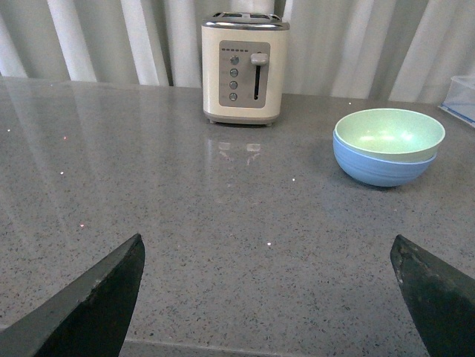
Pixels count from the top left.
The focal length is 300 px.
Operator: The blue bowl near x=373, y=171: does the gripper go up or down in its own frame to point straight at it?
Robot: Down
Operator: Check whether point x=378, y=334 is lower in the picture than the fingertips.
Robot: Yes
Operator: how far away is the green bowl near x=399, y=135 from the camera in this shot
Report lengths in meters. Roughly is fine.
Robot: 0.44 m
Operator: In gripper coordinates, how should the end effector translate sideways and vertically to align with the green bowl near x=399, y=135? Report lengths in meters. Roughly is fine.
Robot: Right 0.24 m / down 0.09 m
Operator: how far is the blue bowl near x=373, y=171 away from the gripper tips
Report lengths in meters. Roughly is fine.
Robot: 0.33 m
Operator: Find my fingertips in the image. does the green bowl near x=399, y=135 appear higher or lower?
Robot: Higher
